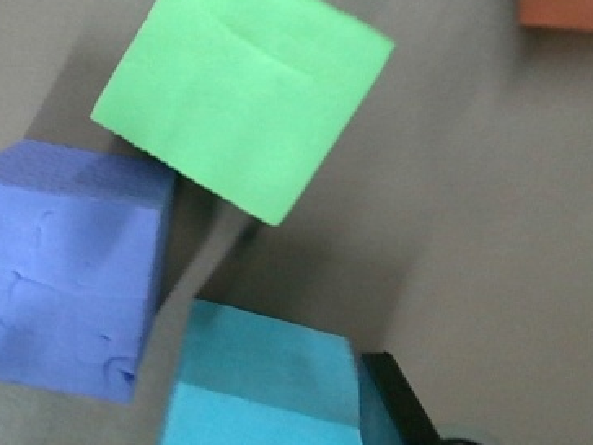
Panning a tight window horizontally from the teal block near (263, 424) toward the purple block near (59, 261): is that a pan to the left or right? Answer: Left.
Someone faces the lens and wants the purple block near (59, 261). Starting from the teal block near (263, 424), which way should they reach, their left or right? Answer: Right.
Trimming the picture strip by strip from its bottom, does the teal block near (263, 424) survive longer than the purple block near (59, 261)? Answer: No.
